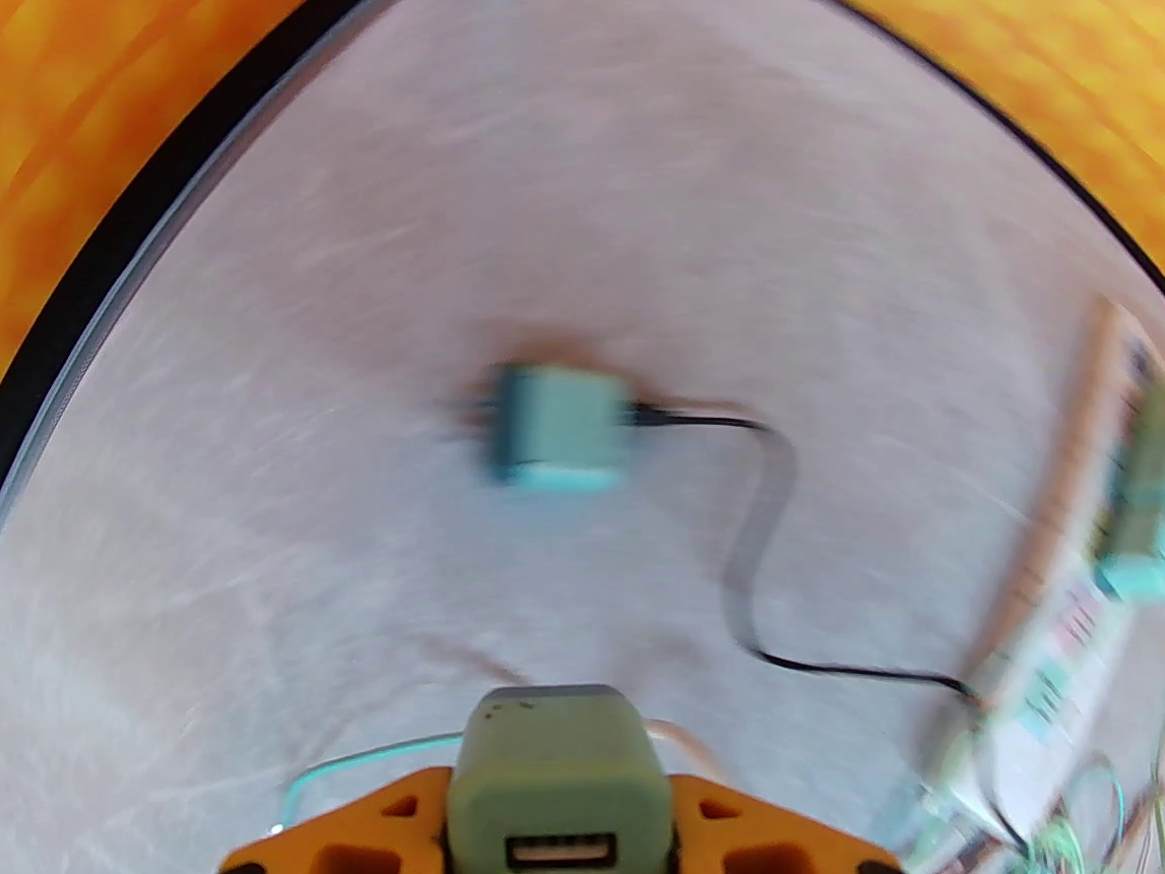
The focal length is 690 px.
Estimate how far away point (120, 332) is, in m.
0.249
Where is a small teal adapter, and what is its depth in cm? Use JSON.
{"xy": [559, 435], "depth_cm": 23.2}
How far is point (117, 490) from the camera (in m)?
0.237
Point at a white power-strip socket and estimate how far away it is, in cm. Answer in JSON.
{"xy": [1059, 633], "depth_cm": 23.5}
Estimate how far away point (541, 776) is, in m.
0.070
